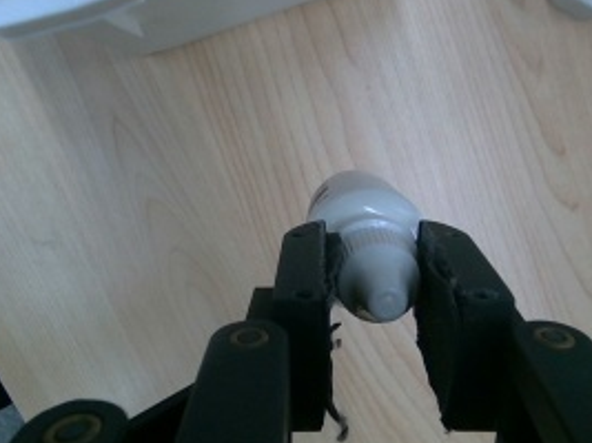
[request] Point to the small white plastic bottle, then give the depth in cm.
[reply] (x=366, y=240), 10 cm
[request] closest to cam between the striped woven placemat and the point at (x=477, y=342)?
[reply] not in view
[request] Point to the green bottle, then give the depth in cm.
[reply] can't see any green bottle
